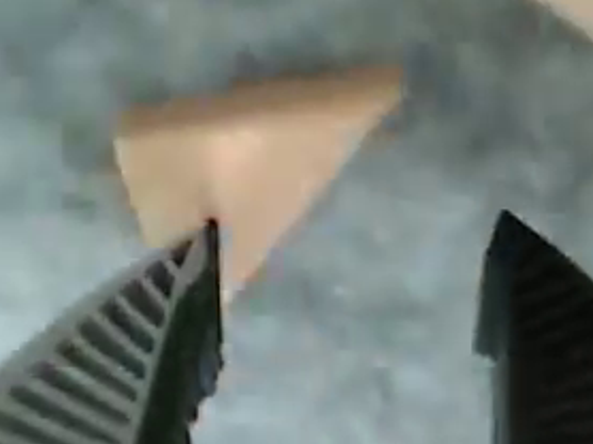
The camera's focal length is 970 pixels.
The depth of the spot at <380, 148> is 118 mm.
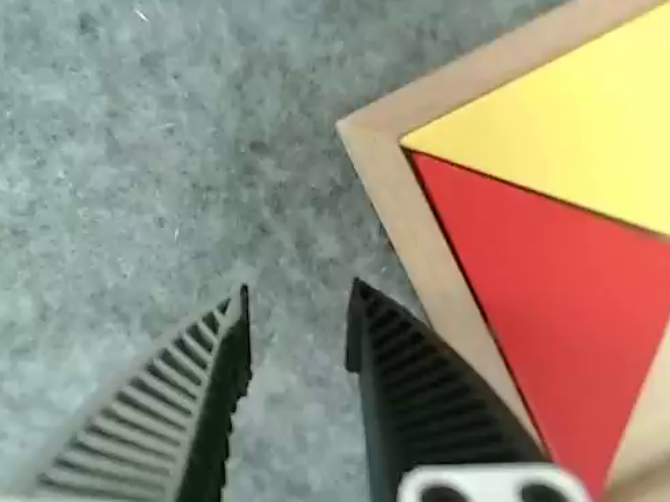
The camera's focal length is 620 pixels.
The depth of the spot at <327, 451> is 147 mm.
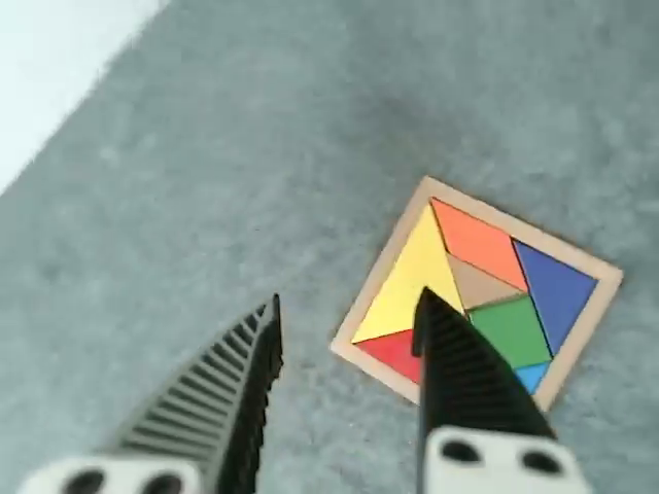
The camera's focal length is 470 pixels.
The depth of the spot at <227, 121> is 293 mm.
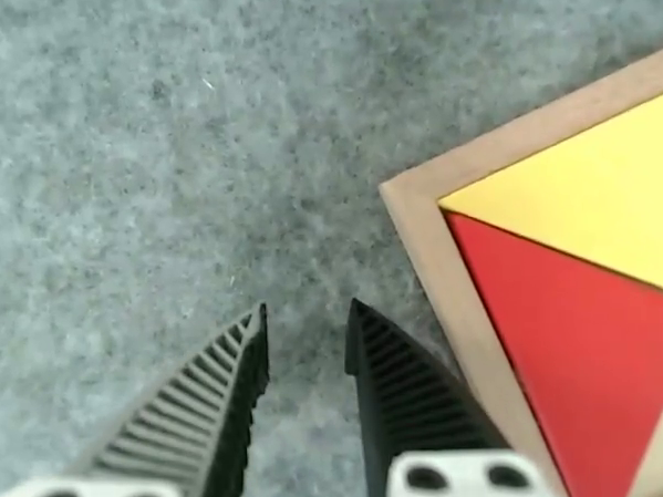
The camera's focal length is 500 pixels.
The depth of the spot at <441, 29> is 125 mm.
